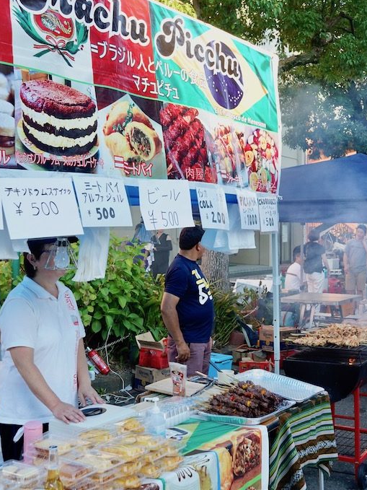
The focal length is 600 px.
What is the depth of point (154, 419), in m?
3.238
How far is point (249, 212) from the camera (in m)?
4.961
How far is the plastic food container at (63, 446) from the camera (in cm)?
286.1
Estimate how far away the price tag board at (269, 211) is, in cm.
530.9
